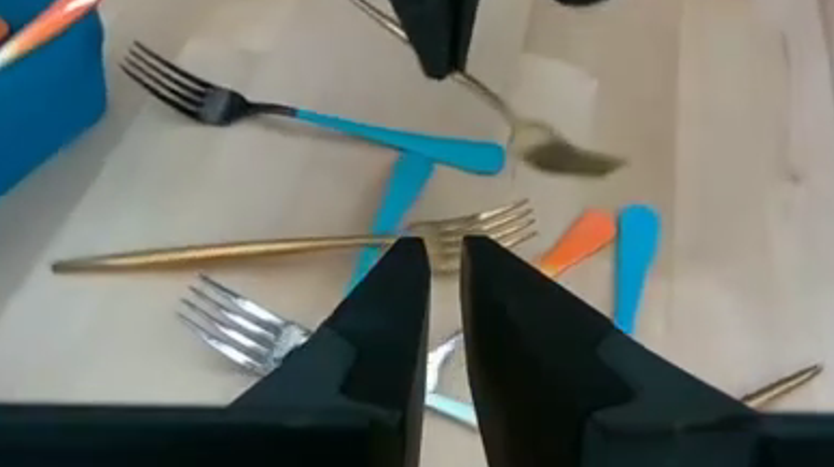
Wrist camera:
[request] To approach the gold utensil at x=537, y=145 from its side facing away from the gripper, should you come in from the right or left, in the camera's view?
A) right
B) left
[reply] A
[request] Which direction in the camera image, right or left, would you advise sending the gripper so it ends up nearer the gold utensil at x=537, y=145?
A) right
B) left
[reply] A
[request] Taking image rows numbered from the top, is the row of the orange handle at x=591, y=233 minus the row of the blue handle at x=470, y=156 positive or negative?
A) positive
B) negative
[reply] A
